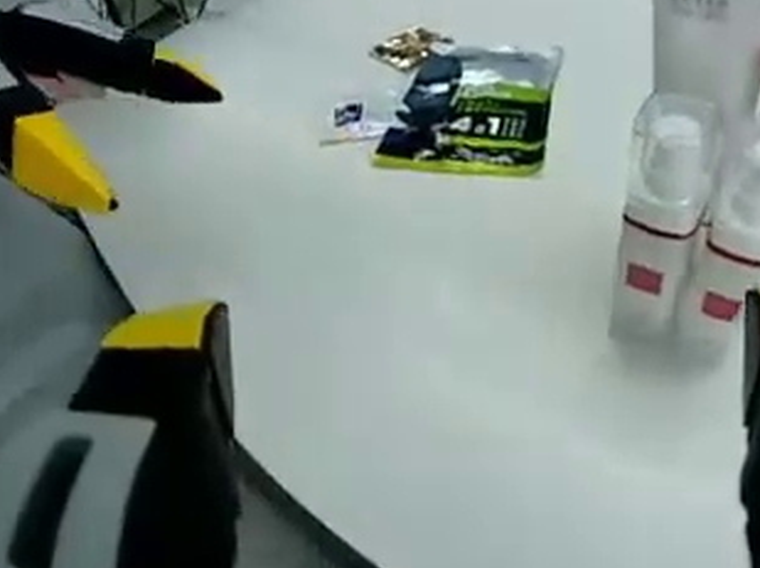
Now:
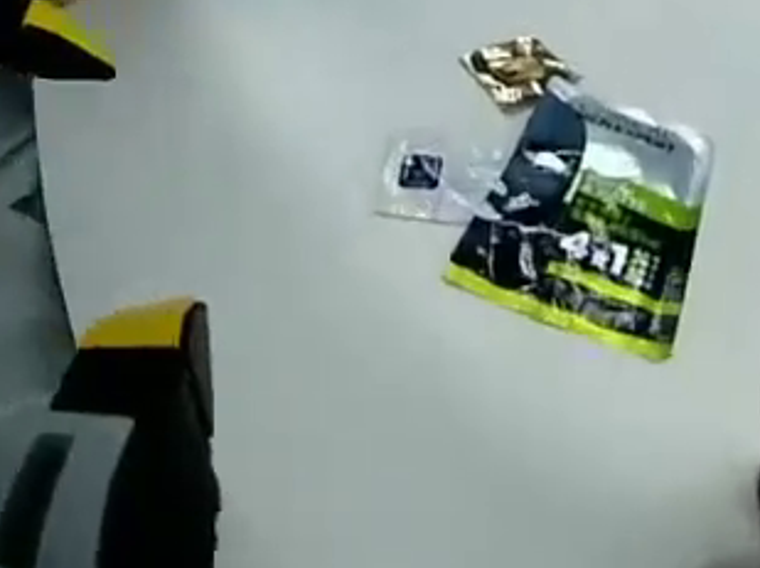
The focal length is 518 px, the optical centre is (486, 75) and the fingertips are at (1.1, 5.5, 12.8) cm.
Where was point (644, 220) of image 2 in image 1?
[510, 102]
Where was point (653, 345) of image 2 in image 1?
[528, 167]
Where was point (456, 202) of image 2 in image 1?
[373, 126]
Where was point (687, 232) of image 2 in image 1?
[543, 102]
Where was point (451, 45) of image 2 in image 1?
[359, 47]
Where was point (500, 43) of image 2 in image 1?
[396, 36]
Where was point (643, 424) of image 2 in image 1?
[531, 214]
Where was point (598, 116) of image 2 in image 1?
[470, 56]
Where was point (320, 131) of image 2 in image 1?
[276, 112]
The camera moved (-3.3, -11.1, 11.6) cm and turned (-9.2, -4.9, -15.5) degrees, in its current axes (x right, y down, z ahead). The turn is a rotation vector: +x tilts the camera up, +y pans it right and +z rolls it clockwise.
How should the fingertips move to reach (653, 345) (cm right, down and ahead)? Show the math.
Same point in image 1: (528, 167)
Lens distortion: too large to triangulate
Estimated depth ≈ 21.1 cm
Right of the camera ≈ 7.9 cm
Down from the camera ≈ 12.8 cm
From the fingertips = (right, down, depth) - fingertips = (7.9, 12.8, 21.1) - (1.1, 5.5, 12.8) = (6.8, 7.3, 8.3) cm
If I closed now, would that point be between the fingertips? no
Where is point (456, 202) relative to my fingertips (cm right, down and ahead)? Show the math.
Same point in image 1: (373, 126)
Lens distortion: small
Without the rotation = (373, 126) rotated by (9.2, 4.9, 15.5) degrees = (420, 18)
Parallax in y = 18 - 202 = -184 px
Pixels from centre = 18 - 75 = -57 px
Depth = (focal length × move down - pixels from centre × move ahead) / parallax = (518 × (-11.1) - (-57) × 11.6) / (-184) = (-5749.8 - (-661.2)) / (-184) = -5088.6 / (-184) = 27.7 cm
Right of the camera ≈ -1.6 cm
Down from the camera ≈ 7.0 cm
From the fingertips = (right, down, depth) - fingertips = (-1.6, 7.0, 27.7) - (1.1, 5.5, 12.8) = (-2.7, 1.5, 14.9) cm
If I closed now, would that point be between the fingertips? no
